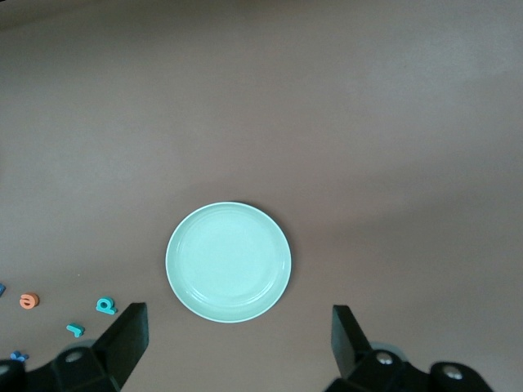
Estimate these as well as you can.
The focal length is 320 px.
What's the horizontal offset of the plate at (227, 257) from the tool tip in this view, in millimetres? left 45 mm
How much approach distance remains between the fingertips and the plate at (227, 257), in millimetres? 350 mm
